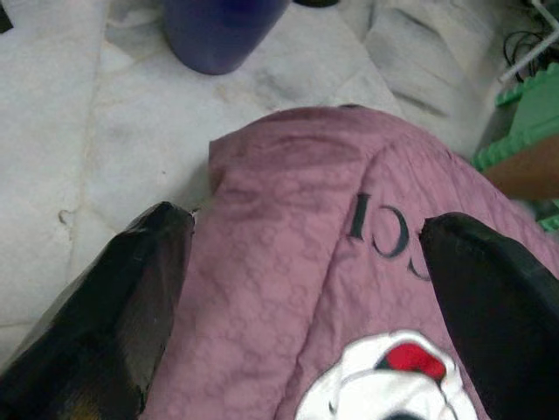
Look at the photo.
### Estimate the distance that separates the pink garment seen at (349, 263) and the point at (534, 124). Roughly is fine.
The distance is about 83 cm.

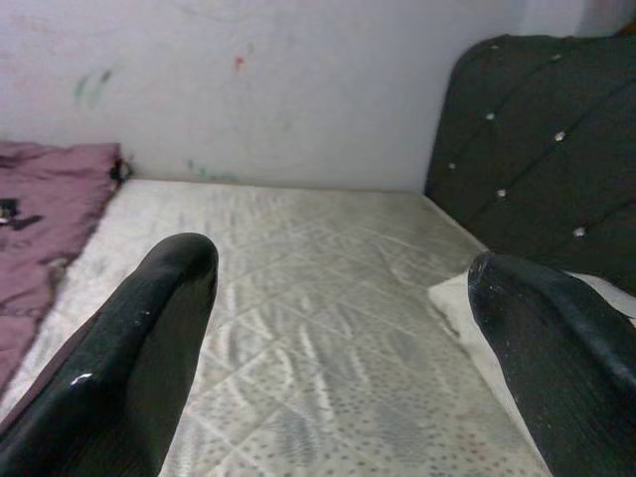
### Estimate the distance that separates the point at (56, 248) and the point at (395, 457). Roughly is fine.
The distance is about 78 cm.

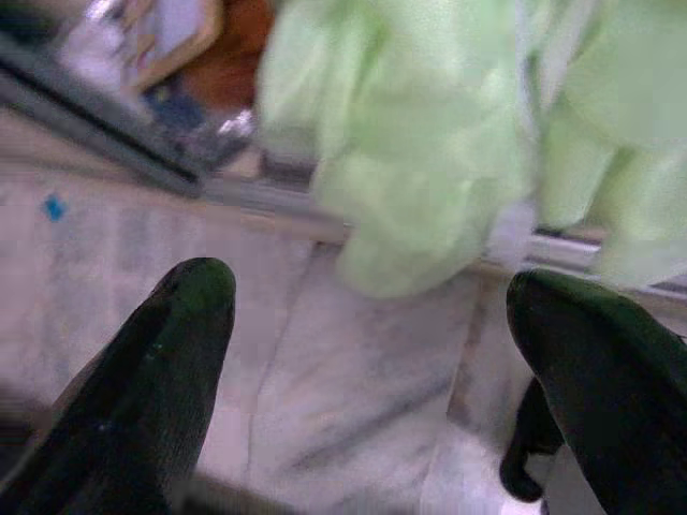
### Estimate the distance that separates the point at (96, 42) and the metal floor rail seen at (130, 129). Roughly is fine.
The distance is about 9 cm.

